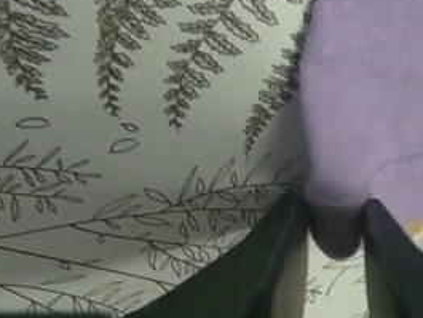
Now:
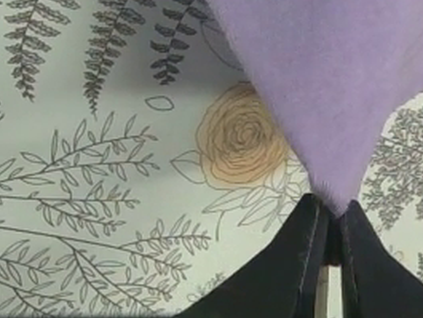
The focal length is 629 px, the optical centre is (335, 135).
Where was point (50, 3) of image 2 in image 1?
[242, 14]
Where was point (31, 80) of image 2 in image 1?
[185, 106]
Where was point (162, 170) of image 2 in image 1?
hidden
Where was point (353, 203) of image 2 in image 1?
on the gripper
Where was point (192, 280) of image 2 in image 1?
out of view
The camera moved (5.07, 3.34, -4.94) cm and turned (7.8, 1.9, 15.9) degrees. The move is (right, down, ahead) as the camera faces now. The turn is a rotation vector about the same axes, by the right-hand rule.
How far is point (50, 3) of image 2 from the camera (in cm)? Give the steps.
In image 1: (242, 14)
Lens distortion: small
Without the rotation = (242, 14) rotated by (-7.8, -1.9, -15.9) degrees = (205, 132)
Shift in x = 205 − 50 = 155 px
Pixels from centre = 205 − 335 = -130 px
Depth = (focal length × move right − pixels from centre × move ahead) / shift = (629 × 5.07 − (-130) × (-4.94)) / 155 = (3189.03 − 642.2) / 155 = 2546.83 / 155 = 16.4 cm
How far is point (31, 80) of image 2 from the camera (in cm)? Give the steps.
In image 1: (185, 106)
Lens distortion: small
Without the rotation = (185, 106) rotated by (-7.8, -1.9, -15.9) degrees = (171, 237)
Shift in y = 237 − 80 = 157 px
Pixels from centre = 237 − 135 = 102 px
Depth = (focal length × move down − pixels from centre × move ahead) / shift = (629 × 3.34 − 102 × (-4.94)) / 157 = (2100.86 − (-503.88)) / 157 = 2604.74 / 157 = 16.6 cm
